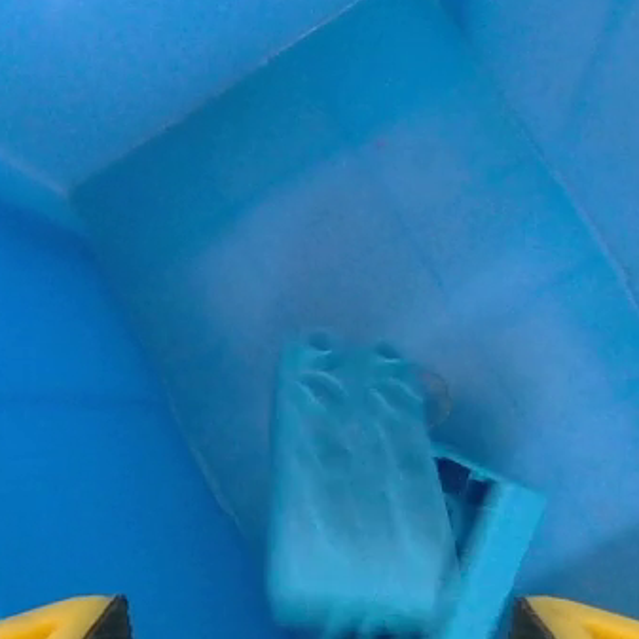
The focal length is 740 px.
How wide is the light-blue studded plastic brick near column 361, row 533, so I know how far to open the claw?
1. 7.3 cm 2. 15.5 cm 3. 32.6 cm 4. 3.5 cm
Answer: 4. 3.5 cm
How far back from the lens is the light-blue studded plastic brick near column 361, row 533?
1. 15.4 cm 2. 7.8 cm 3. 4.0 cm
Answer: 1. 15.4 cm
